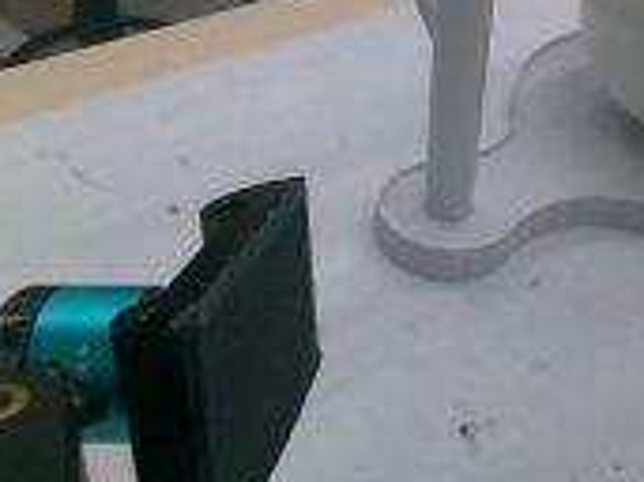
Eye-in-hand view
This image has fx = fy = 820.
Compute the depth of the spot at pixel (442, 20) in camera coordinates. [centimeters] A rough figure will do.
Around 27 centimeters.
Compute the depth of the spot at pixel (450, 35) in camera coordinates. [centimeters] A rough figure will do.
Around 27 centimeters.
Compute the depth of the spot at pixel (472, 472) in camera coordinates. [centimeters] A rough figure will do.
Around 26 centimeters.
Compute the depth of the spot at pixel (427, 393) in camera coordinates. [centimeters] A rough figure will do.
Around 28 centimeters.
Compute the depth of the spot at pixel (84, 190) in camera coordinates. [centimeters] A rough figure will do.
Around 37 centimeters.
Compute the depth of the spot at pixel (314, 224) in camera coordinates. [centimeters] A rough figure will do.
Around 35 centimeters.
